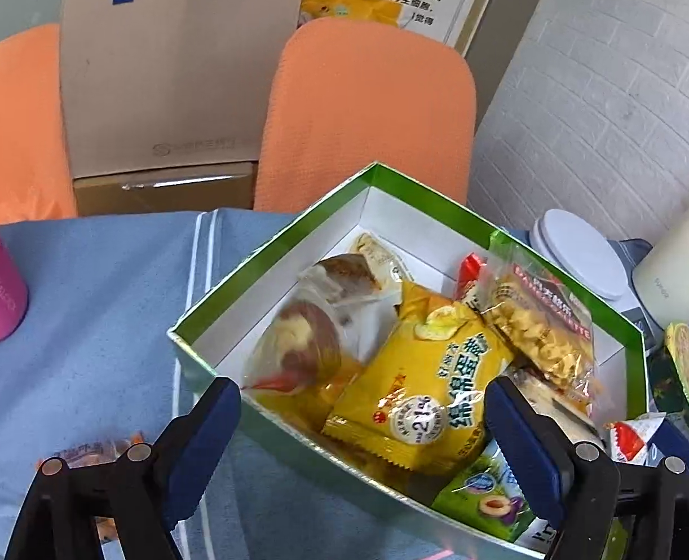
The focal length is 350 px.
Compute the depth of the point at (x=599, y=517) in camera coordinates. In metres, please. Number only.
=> 0.041
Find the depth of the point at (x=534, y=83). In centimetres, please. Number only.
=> 67.7
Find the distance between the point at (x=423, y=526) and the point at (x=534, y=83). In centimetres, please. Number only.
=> 93.2
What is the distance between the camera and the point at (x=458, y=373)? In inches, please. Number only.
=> 6.0
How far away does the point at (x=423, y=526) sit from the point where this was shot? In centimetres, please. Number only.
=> 12.9
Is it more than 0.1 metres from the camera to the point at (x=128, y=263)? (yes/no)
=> yes
